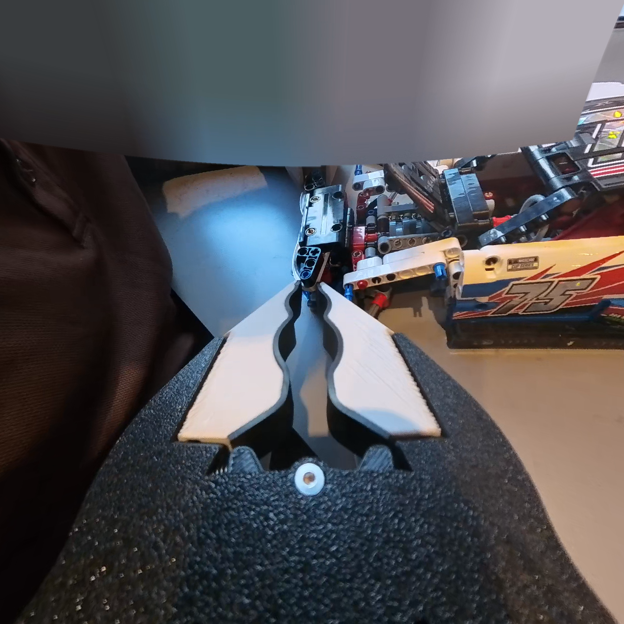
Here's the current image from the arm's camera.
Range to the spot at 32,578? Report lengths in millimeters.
Approx. 135 mm
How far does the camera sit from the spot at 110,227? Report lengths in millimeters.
Approx. 174 mm
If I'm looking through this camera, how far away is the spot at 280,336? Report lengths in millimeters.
Approx. 96 mm
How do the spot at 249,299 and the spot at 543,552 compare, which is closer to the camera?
The spot at 543,552
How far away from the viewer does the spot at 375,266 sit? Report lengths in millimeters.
Approx. 151 mm
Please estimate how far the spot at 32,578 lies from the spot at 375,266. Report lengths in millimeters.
Approx. 245 mm
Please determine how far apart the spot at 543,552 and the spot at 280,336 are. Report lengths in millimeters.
Approx. 79 mm
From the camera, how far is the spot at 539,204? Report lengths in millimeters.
Approx. 114 mm
